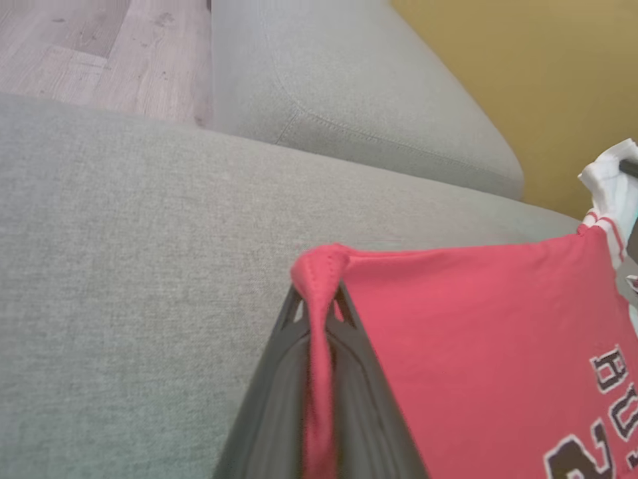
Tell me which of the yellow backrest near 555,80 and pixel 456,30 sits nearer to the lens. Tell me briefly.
Looks like the yellow backrest near 555,80.
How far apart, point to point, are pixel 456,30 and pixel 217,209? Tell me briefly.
Close to 1.047 m.
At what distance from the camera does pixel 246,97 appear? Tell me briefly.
0.484 m, roughly.
